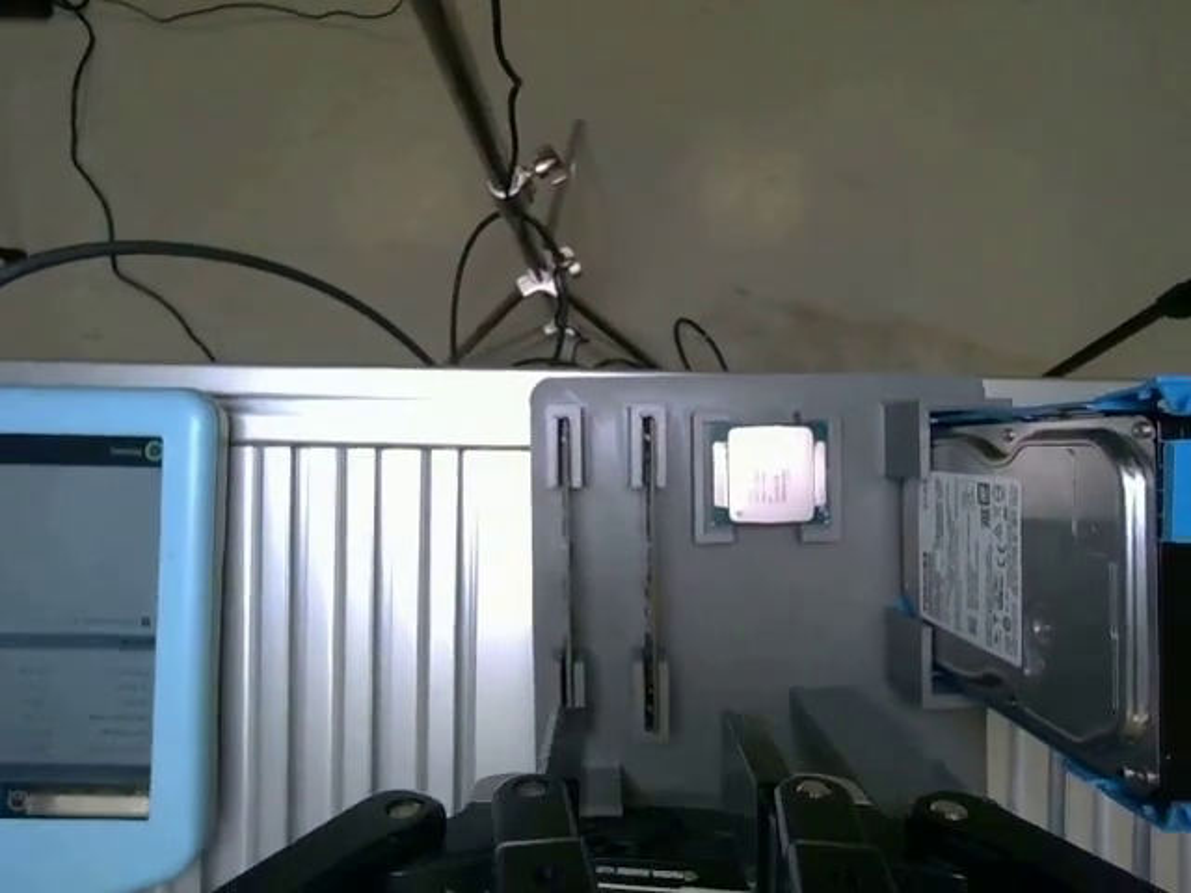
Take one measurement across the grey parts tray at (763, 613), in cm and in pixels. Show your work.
Real size ≈ 16.6 cm
Edge pixels: (535, 589), (899, 589)
Apparent size = 899 − 535 = 364 px
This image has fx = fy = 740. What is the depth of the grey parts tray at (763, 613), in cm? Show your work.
Distance from the camera = focal length × real size ÷ apparent size = 740 × 16.6 ÷ 364 = 33.7 cm
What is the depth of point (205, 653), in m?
0.314
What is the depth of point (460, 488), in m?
0.344
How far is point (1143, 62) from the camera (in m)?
1.194
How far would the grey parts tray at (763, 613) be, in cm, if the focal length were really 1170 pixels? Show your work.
Distance from the camera = focal length × real size ÷ apparent size = 1170 × 16.6 ÷ 364 = 53.4 cm
